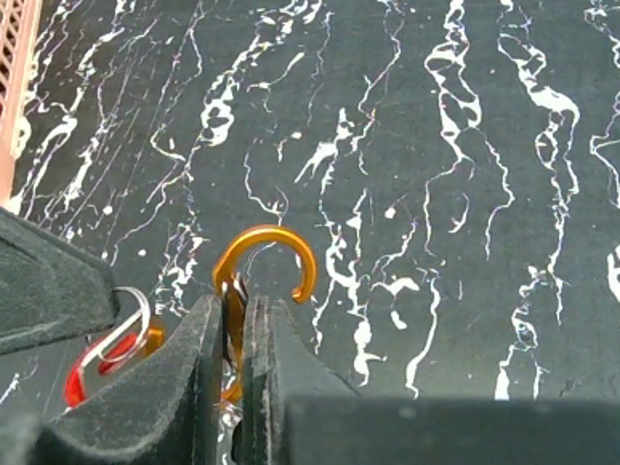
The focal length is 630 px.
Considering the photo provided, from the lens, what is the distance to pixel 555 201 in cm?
34.9

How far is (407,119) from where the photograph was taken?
40.3cm

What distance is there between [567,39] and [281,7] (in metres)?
0.211

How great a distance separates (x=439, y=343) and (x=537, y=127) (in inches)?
5.84

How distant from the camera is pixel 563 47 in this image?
1.335 feet

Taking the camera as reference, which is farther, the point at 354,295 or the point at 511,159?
the point at 511,159

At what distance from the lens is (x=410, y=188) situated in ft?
1.228

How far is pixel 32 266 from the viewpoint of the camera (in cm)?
13.2

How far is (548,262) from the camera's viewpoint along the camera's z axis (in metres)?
0.331

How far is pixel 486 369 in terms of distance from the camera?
0.307m

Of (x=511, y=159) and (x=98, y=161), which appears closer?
(x=511, y=159)

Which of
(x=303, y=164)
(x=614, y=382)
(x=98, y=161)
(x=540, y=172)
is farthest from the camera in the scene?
(x=98, y=161)

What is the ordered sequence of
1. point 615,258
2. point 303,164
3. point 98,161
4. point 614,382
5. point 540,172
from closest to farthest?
point 614,382 < point 615,258 < point 540,172 < point 303,164 < point 98,161

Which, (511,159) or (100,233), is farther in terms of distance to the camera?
(100,233)

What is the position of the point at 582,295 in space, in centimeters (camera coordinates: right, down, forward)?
(13.4, 3.1, 31.7)

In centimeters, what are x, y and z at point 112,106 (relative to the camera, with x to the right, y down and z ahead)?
(-15.1, -9.6, 47.4)

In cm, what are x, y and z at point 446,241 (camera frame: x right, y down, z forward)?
(7.4, 0.5, 35.0)

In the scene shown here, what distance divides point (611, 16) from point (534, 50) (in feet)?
0.176

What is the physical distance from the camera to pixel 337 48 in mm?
453

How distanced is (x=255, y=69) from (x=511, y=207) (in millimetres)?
212

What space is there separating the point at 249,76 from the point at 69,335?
35.1cm

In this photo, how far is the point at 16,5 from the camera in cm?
53.5

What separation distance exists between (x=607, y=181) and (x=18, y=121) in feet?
1.381
